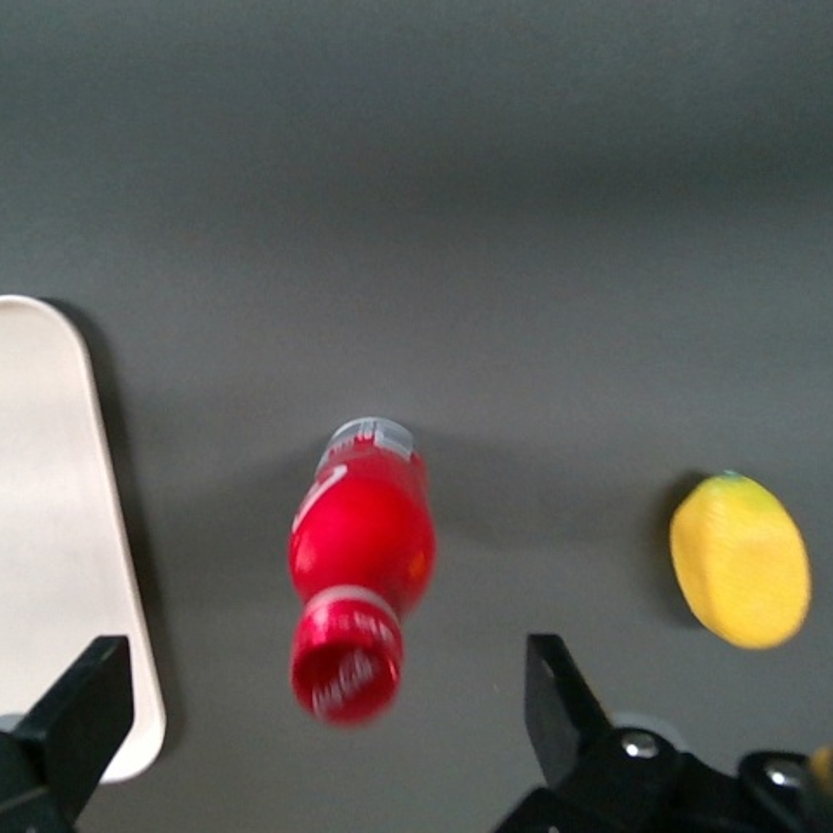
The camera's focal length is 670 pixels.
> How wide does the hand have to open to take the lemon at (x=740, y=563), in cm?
About 5.7 cm.
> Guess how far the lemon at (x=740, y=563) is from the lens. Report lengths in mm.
About 291 mm.
